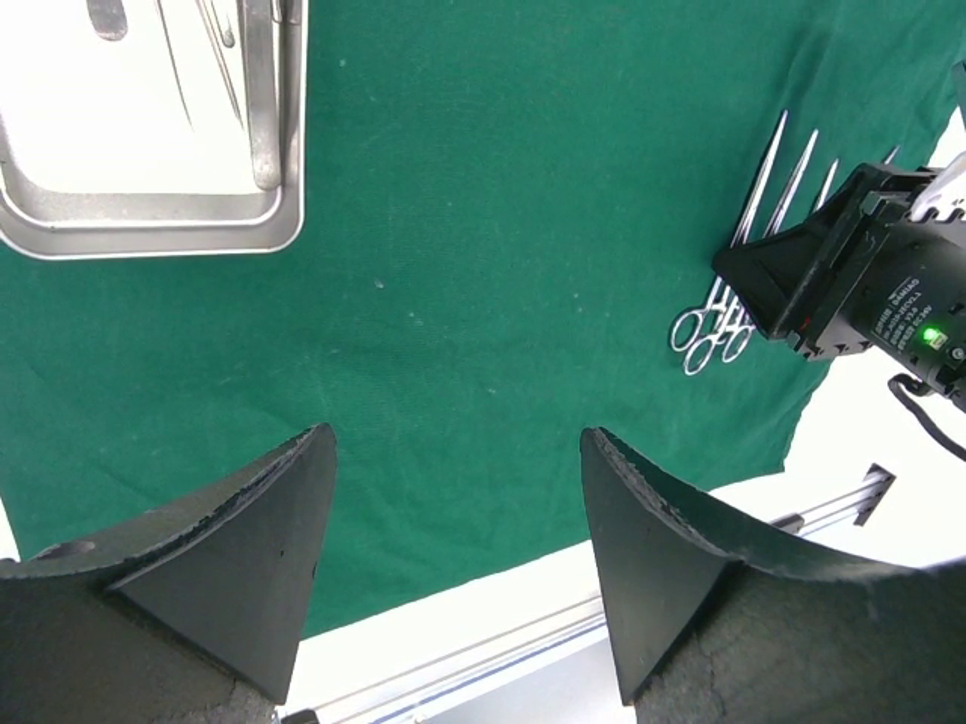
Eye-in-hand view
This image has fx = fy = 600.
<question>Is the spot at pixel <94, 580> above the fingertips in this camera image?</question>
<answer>No</answer>
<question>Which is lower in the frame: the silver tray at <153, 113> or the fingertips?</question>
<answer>The fingertips</answer>
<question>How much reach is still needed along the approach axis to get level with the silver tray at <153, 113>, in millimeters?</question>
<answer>Approx. 103 millimeters</answer>
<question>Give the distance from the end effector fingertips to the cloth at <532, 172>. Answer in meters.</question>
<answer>Approx. 0.172 meters</answer>
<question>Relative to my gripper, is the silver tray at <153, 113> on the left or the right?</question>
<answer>Left</answer>
